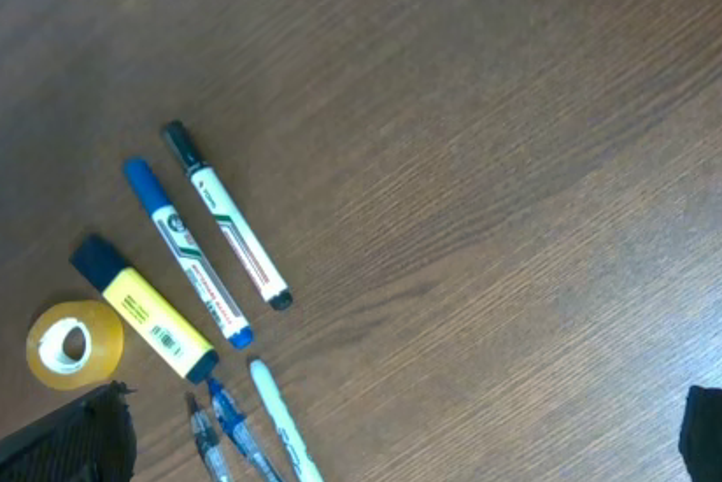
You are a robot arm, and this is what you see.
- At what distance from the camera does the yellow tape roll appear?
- 355 mm or so.
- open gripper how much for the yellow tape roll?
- About 58 mm, judging by the image.
